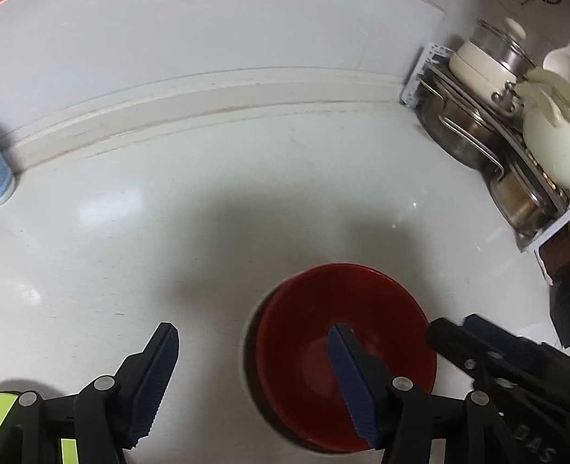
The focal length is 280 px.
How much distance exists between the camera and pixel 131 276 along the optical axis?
22.6cm

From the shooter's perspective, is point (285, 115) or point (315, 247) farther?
point (285, 115)

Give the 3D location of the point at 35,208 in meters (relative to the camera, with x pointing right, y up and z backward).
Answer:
(-0.289, 0.035, -0.237)

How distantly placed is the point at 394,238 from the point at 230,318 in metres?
0.20

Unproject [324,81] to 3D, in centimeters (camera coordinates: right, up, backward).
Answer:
(7.0, 24.4, -41.5)

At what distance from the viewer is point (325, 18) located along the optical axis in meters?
0.33

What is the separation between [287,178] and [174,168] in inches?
5.17

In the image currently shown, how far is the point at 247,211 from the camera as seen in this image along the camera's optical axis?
11.39 inches

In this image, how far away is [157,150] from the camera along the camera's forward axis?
1.036 ft

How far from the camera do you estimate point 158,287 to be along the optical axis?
0.23 meters

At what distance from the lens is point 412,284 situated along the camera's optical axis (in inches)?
11.12

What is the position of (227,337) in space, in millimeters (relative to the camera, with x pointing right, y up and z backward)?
(-45, -85, -217)

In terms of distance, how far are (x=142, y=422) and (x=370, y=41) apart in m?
0.54

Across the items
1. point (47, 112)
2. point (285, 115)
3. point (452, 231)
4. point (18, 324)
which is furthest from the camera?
point (285, 115)

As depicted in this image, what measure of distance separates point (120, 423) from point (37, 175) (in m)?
0.37

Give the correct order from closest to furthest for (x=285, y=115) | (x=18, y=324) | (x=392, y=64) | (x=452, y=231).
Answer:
1. (x=18, y=324)
2. (x=452, y=231)
3. (x=285, y=115)
4. (x=392, y=64)

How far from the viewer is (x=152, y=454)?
0.15 meters

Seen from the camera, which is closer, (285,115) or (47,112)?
(47,112)

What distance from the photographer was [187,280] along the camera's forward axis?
0.24 m

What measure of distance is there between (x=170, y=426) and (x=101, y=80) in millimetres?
376

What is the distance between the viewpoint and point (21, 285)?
0.19 metres

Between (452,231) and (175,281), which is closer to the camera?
(175,281)

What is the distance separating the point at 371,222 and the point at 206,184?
0.621 ft
